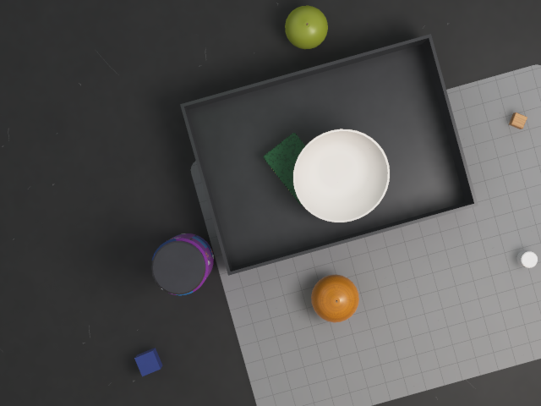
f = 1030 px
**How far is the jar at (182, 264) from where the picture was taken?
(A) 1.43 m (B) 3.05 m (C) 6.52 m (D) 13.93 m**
A

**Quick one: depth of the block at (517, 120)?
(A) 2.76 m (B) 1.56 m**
B

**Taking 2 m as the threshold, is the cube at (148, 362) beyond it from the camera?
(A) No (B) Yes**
A

